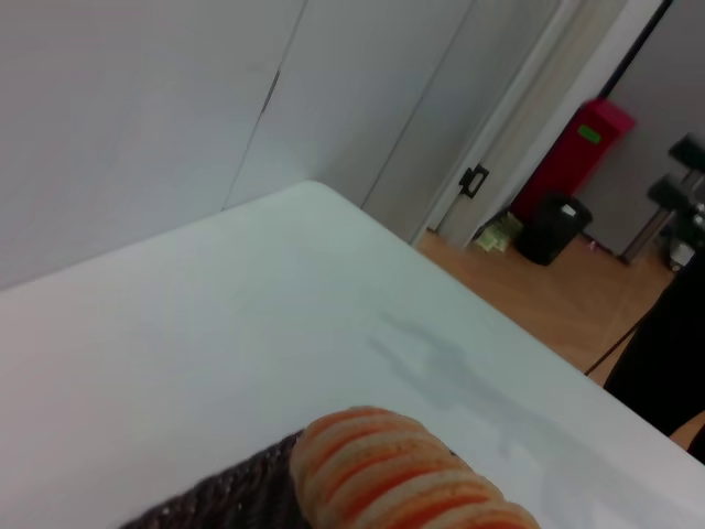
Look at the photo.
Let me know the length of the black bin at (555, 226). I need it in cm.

Roughly 28.8 centimetres

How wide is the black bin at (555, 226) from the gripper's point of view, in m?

Roughly 0.175 metres

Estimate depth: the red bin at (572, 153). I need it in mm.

Roughly 2621 millimetres

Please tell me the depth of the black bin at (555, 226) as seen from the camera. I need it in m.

Roughly 2.550 metres

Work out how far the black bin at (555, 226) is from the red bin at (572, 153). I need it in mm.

Roughly 307 millimetres

